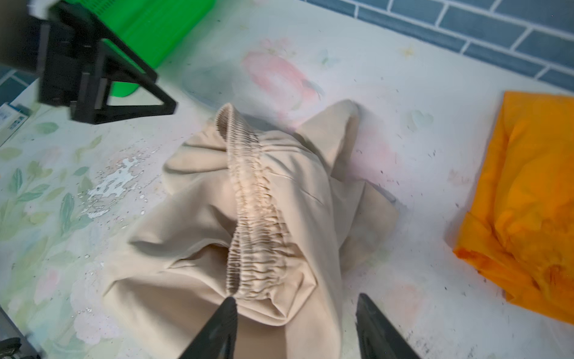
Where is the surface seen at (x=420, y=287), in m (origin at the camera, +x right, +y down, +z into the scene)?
(0.166, 0.125, 0.247)

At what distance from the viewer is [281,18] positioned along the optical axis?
17.67 inches

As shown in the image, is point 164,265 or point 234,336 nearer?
point 234,336

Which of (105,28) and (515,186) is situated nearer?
(105,28)

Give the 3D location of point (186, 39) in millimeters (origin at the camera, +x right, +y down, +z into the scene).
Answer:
(-214, -280, 455)

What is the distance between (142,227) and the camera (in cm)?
21.9

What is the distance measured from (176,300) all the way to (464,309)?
0.326 meters

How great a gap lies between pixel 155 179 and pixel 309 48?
0.360 m

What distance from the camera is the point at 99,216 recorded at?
330mm

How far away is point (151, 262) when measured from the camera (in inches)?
7.77

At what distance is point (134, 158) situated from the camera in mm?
362

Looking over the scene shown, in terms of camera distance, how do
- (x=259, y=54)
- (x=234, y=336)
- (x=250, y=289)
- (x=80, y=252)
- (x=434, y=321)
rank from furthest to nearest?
(x=259, y=54), (x=80, y=252), (x=434, y=321), (x=250, y=289), (x=234, y=336)

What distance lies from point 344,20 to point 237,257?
18.47 inches

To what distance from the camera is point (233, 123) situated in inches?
9.27

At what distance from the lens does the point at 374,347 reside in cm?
7.1

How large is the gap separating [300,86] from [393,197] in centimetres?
23.8

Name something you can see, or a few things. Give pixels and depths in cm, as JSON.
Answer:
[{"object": "orange shorts", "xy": [532, 203], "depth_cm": 22.9}]

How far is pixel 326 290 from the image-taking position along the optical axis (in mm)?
165
